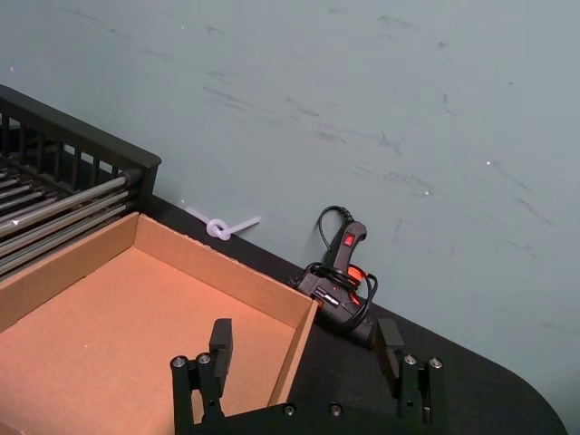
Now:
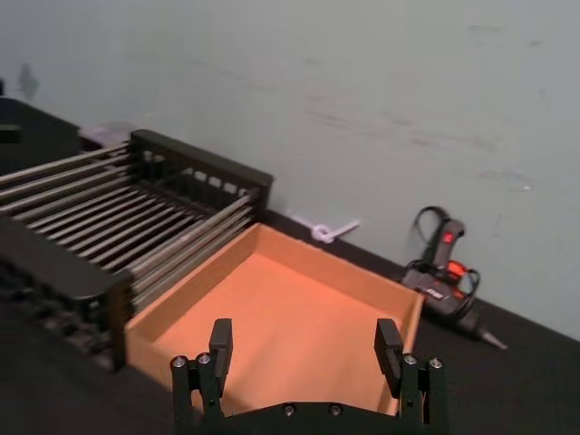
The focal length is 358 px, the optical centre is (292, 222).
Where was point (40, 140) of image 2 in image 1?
out of view
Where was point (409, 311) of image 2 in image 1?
[302, 319]
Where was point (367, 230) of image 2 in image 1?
[267, 228]
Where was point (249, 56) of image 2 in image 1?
[143, 16]
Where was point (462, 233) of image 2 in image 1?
[364, 236]
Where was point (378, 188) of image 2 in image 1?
[281, 184]
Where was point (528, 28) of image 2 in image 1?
[436, 30]
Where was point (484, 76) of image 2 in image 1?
[393, 74]
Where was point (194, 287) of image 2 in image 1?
[33, 287]
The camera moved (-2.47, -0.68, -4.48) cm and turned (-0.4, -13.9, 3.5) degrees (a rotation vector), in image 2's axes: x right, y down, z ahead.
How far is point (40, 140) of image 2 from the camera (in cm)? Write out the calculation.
Same point in image 1: out of view, so can't triangulate
Depth ≈ 61.7 cm
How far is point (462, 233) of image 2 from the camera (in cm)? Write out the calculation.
Same point in image 1: (364, 236)
Lens distortion: small
With the camera's turn undone = (364, 236) rotated by (0.4, 13.9, -3.5) degrees = (462, 227)
Parallax in y = 227 − 233 = -6 px, too small to triangulate
Depth ≈ 39.9 cm
